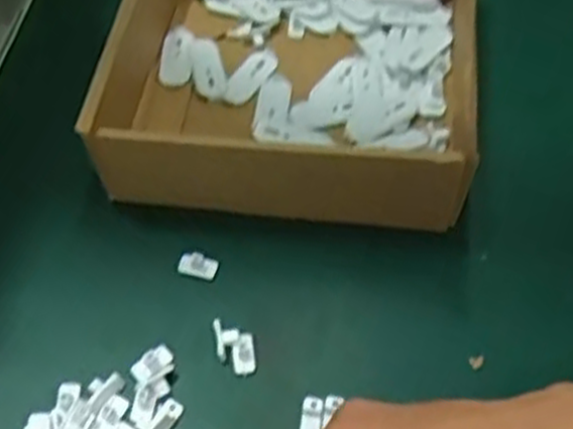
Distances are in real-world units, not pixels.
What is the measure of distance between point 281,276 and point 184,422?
9.2 cm

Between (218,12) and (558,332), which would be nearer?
(558,332)

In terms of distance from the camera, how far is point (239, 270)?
1.429ft

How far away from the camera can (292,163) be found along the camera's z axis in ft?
1.34

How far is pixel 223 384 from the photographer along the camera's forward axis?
0.40m

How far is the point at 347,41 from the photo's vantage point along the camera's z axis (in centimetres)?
53.5

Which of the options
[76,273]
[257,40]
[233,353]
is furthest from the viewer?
[257,40]

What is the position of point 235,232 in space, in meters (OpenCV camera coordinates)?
(-0.028, 0.010, 0.446)

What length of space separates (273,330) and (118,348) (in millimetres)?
82

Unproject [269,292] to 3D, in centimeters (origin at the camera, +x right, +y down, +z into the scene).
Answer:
(-0.9, 4.1, 43.0)

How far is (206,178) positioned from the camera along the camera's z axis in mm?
426

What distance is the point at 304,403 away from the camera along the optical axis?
1.292ft

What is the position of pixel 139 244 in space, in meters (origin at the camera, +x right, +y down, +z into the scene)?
(-0.081, 0.016, 0.448)

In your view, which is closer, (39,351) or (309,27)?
(39,351)

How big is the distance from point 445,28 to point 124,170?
0.23 meters

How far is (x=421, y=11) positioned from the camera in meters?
0.54

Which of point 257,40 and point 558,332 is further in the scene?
point 257,40

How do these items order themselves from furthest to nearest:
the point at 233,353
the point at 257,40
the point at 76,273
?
the point at 257,40, the point at 76,273, the point at 233,353

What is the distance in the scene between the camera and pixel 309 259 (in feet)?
1.45

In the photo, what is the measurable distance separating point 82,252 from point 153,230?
1.69 inches

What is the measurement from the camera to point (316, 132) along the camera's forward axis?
48.5cm

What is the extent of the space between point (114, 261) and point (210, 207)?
0.06 meters

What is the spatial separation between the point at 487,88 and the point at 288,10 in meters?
0.14
